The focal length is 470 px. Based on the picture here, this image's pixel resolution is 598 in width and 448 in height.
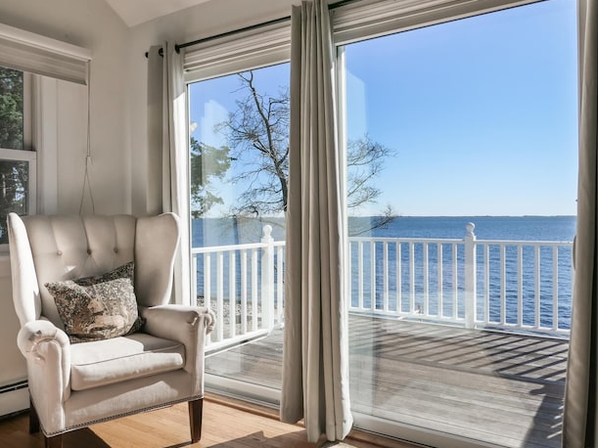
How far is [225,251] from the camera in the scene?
300 cm

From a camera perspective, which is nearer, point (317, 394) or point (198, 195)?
point (317, 394)

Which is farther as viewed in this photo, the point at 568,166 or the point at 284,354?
the point at 284,354

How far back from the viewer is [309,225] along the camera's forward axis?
2369 mm

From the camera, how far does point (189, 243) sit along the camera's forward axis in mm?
3129

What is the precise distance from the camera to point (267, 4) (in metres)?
2.66

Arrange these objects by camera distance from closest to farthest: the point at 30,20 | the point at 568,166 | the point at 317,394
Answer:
the point at 568,166 → the point at 317,394 → the point at 30,20

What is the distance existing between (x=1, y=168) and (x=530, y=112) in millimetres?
2809

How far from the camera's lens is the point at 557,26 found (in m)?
1.99

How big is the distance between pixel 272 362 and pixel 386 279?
35.1 inches

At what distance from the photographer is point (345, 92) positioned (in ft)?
8.18

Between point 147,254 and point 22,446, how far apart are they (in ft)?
3.63

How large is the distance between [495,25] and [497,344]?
1.44 m

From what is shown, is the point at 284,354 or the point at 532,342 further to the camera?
the point at 284,354

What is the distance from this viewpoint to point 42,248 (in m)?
2.48

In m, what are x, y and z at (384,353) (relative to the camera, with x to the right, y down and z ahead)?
(0.44, 0.66, 2.44)

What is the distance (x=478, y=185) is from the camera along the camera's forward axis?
218 cm

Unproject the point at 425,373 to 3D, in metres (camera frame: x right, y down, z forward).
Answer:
(0.62, 0.73, 2.34)

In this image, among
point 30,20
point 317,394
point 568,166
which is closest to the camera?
point 568,166

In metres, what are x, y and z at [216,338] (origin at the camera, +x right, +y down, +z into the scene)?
(-0.53, 0.74, 3.06)

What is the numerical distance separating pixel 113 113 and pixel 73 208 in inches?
28.4

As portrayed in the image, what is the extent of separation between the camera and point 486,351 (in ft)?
7.16

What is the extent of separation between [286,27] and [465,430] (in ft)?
7.35
